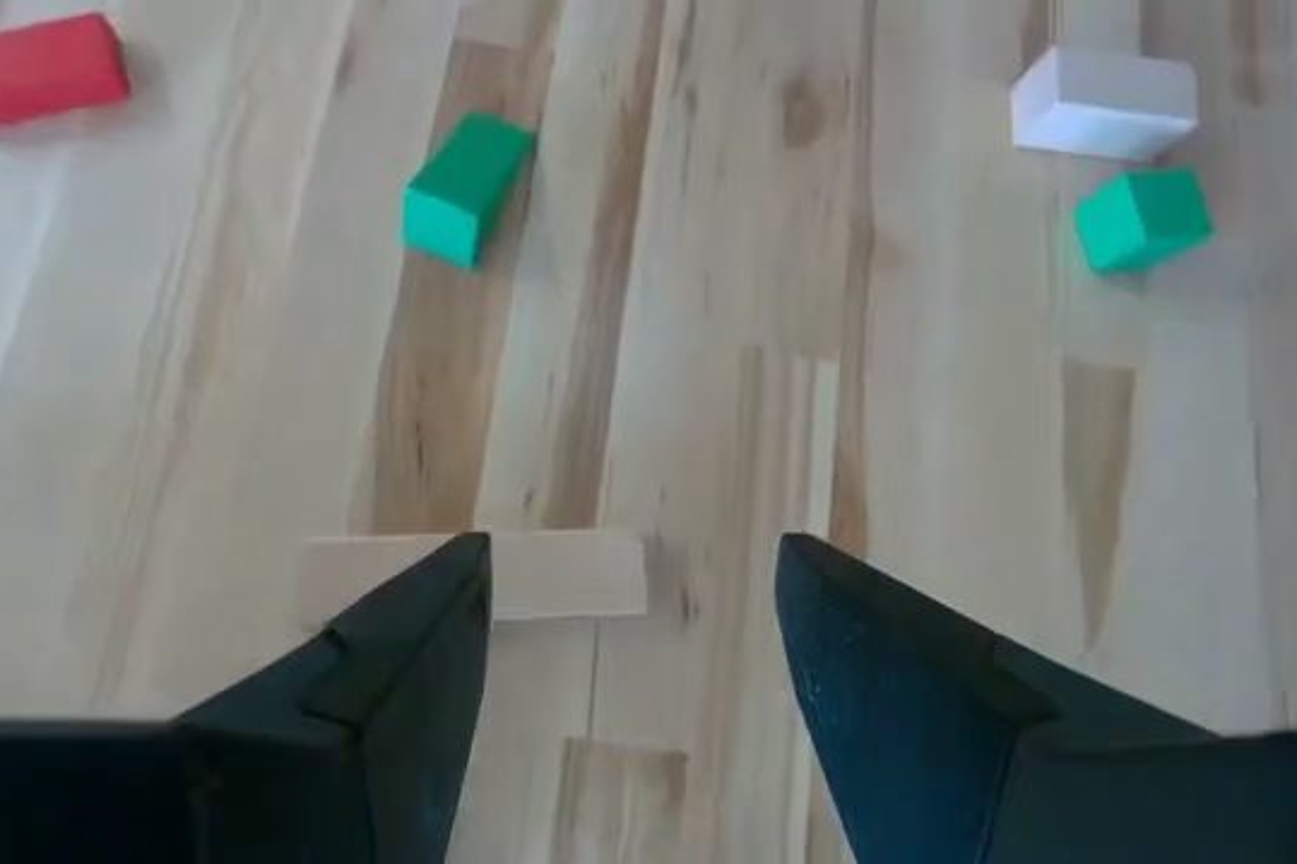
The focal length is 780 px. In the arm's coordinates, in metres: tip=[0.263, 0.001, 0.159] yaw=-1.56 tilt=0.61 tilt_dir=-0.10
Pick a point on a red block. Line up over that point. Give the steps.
Red block: at (30, 68)
Where the gripper would land: (572, 615)
Offset right in the image ≈ -0.208 m
Offset up in the image ≈ 0.203 m
Image right, in the arm's axes = (cos(yaw), sin(yaw)) = (cos(-1.56), sin(-1.56)) = (0.011, -1.000)
Image up, in the arm's axes = (-sin(yaw), cos(yaw)) = (1.000, 0.011)
Move = offset right × image right + offset up × image up = -0.208 × (0.011, -1.000) + 0.203 × (1.000, 0.011) = (0.201, 0.210) m
Goal = tip + move = (0.263, 0.001) + (0.201, 0.210) = (0.464, 0.211) m
Length of the move = √(0.201² + 0.210²) = 0.291 m
Lined up before moving (within 0.02 m)? 0.291 ≥ 0.02, so no
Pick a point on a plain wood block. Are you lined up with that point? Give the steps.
Plain wood block: at (566, 576)
Where the gripper would land: (572, 615)
Offset right in the image ≈ -0.002 m
Offset up in the image ≈ 0.013 m
Image right, in the arm's axes = (cos(yaw), sin(yaw)) = (cos(-1.56), sin(-1.56)) = (0.011, -1.000)
Image up, in the arm's axes = (-sin(yaw), cos(yaw)) = (1.000, 0.011)
Move = offset right × image right + offset up × image up = -0.002 × (0.011, -1.000) + 0.013 × (1.000, 0.011) = (0.013, 0.002) m
Goal = tip + move = (0.263, 0.001) + (0.013, 0.002) = (0.276, 0.003) m
Length of the move = √(0.013² + 0.002²) = 0.013 m
Lined up (within 0.02 m)? 0.013 < 0.02, so yes
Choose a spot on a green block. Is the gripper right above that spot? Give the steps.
Green block: at (468, 186)
Where the gripper would land: (572, 615)
Offset right in the image ≈ -0.039 m
Offset up in the image ≈ 0.157 m
Image right, in the arm's axes = (cos(yaw), sin(yaw)) = (cos(-1.56), sin(-1.56)) = (0.011, -1.000)
Image up, in the arm's axes = (-sin(yaw), cos(yaw)) = (1.000, 0.011)
Move = offset right × image right + offset up × image up = -0.039 × (0.011, -1.000) + 0.157 × (1.000, 0.011) = (0.157, 0.041) m
Goal = tip + move = (0.263, 0.001) + (0.157, 0.041) = (0.420, 0.042) m
Length of the move = √(0.157² + 0.041²) = 0.162 m
Lined up (within 0.02 m)? 0.162 ≥ 0.02, so no
